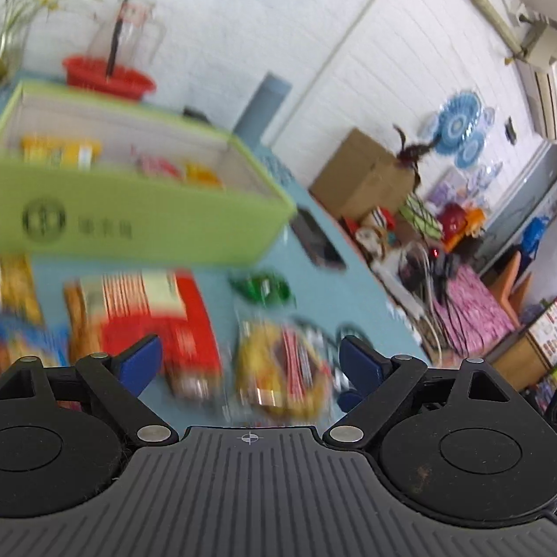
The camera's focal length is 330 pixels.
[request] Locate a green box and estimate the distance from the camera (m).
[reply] (124,215), 0.233 m
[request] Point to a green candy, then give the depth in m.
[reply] (262,289), 0.312 m
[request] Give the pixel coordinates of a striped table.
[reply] I can't see the striped table here.
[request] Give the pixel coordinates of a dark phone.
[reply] (317,242)
